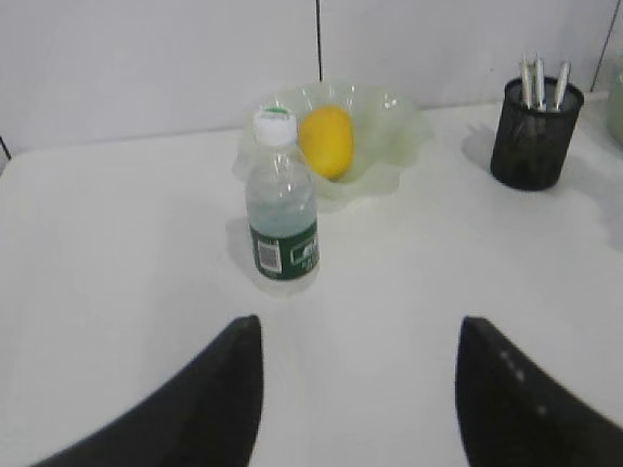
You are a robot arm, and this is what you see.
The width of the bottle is 5.6 cm.
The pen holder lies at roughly 56.1 cm from the camera.
